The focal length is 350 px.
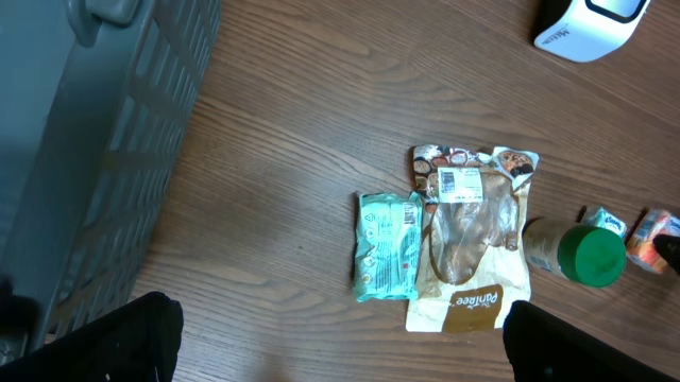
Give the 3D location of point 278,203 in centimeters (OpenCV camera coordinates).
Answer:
(-6.9, 1.2, 38.1)

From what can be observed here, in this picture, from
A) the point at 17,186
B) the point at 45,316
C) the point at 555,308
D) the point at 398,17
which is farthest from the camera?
the point at 555,308

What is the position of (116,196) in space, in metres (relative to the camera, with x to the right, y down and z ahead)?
(-0.116, 0.002, 0.177)

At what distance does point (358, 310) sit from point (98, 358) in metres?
0.36

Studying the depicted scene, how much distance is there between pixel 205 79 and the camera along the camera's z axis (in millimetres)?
359

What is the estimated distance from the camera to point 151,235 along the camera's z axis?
343 mm

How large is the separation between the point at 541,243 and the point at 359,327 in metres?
0.24

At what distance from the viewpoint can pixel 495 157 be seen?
0.40m

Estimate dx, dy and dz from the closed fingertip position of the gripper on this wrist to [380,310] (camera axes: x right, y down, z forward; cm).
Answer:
(4.8, 10.8, 31.7)

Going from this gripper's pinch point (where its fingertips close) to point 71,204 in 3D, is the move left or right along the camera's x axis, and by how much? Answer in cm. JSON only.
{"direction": "left", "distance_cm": 10.5}

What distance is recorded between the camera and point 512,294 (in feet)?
1.36

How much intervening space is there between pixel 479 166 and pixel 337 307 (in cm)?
23.1

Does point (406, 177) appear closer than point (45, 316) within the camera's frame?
No

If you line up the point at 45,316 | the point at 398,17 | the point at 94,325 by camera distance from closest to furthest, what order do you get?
the point at 94,325 < the point at 45,316 < the point at 398,17

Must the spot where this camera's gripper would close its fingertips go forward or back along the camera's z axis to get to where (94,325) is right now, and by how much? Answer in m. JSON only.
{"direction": "back", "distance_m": 0.025}

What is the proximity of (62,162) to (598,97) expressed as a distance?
567 mm

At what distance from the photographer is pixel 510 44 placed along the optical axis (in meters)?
0.42

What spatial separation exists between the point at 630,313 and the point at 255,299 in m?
0.52

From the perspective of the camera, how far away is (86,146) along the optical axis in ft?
0.44

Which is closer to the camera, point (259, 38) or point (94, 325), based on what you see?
point (94, 325)

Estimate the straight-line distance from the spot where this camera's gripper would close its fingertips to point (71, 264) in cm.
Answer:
12.5

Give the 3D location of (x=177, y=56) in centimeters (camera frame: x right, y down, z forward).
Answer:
(-9.9, -8.3, 20.9)

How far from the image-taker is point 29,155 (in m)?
0.32

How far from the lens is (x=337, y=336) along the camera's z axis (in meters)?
0.40

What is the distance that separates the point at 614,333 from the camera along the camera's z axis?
0.48m

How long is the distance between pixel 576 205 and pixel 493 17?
268 mm

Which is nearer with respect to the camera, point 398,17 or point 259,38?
point 259,38
